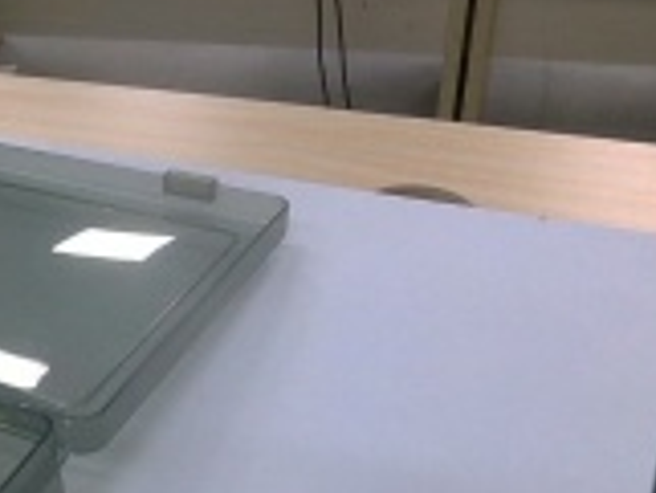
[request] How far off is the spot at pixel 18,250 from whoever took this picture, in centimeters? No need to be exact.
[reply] 32 centimeters
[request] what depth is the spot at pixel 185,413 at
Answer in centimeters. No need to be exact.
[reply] 25 centimeters
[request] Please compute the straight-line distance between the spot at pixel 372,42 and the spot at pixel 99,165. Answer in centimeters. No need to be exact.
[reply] 123 centimeters
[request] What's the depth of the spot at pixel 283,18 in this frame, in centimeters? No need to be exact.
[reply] 154 centimeters
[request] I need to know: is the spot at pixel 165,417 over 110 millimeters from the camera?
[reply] yes
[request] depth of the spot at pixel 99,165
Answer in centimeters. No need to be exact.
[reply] 36 centimeters
